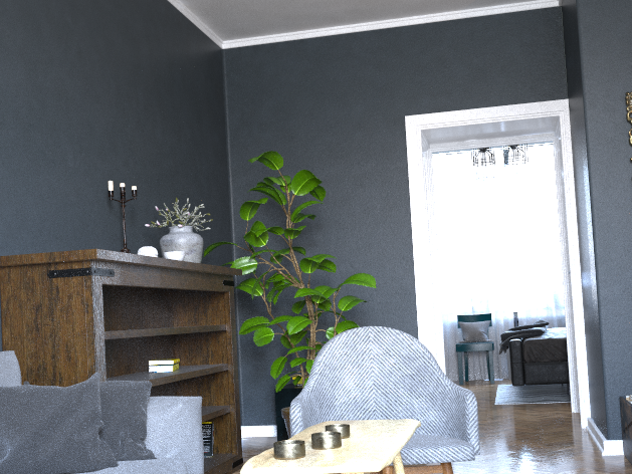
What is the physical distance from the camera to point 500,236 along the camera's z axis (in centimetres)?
1076

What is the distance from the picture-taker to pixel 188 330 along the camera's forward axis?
15.0 ft

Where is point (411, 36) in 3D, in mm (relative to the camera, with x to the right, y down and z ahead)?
(694, -1457, 6567)

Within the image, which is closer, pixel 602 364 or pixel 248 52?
pixel 602 364

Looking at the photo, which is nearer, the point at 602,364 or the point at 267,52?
the point at 602,364

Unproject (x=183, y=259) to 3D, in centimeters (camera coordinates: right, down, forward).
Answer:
(-69, 12, 464)

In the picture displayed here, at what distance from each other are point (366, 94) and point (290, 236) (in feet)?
5.23

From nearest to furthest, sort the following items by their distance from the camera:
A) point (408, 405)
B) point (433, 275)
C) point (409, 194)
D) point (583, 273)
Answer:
point (408, 405) → point (583, 273) → point (409, 194) → point (433, 275)

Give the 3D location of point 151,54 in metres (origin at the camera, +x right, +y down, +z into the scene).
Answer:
(-1.00, -1.10, 5.44)

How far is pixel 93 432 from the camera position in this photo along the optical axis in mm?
2745

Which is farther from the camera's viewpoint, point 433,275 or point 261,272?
point 433,275

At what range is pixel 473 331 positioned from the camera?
34.2 ft

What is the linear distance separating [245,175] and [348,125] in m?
0.86

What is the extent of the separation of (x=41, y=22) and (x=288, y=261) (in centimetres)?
295

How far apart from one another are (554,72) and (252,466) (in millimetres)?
5057

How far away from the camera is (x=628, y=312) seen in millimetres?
5017

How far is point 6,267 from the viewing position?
141 inches

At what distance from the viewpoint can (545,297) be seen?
1062 centimetres

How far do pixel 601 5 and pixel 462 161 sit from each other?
5.80m

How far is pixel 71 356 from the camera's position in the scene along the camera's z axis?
3485mm

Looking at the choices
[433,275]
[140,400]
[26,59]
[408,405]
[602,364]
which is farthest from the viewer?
[433,275]

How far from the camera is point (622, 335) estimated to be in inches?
197

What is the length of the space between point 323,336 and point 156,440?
3.53m
